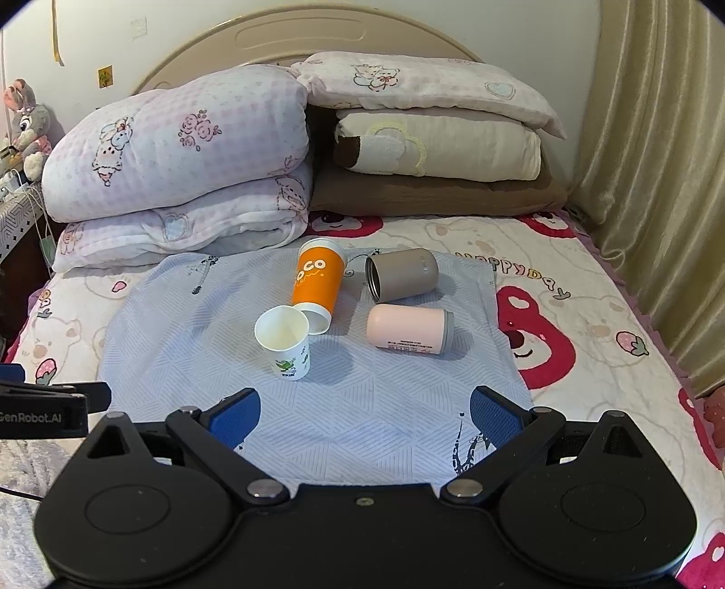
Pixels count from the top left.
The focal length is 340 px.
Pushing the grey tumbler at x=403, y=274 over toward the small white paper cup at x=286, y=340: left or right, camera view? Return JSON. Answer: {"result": "left"}
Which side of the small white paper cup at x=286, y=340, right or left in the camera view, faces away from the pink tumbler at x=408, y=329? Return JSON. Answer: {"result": "left"}
